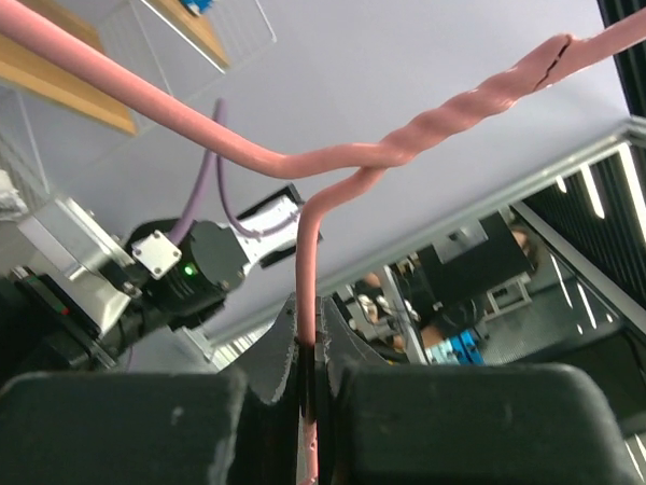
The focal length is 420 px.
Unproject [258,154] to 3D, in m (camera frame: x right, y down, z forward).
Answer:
(-0.015, -0.020, 0.098)

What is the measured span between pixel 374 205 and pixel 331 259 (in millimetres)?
141

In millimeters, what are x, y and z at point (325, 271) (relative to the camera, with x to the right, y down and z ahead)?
(5, 59, 867)

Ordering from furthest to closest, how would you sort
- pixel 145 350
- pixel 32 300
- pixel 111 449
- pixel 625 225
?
pixel 625 225 → pixel 145 350 → pixel 32 300 → pixel 111 449

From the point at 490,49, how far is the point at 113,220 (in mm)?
758

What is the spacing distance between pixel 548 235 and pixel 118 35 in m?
5.86

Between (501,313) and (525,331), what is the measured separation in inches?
16.43

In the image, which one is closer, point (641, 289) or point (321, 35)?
point (321, 35)

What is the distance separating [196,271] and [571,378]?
10.93 inches

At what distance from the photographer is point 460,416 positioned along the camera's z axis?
3.2 cm

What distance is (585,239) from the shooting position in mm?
4689

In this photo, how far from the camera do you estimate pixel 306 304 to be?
0.363 feet

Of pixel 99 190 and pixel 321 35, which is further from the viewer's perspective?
pixel 99 190

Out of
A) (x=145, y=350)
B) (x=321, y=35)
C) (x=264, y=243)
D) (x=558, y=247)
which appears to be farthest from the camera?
(x=558, y=247)

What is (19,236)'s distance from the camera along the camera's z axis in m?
0.64

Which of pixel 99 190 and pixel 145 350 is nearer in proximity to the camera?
pixel 145 350

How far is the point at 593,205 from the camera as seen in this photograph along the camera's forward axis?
4.19 metres

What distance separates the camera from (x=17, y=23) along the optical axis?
69mm

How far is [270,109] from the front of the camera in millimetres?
738

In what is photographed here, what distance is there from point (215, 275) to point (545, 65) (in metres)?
0.25

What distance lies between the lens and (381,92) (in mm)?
722

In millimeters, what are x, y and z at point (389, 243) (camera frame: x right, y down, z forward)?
(131, 1, 838)

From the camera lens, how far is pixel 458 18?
67.4cm
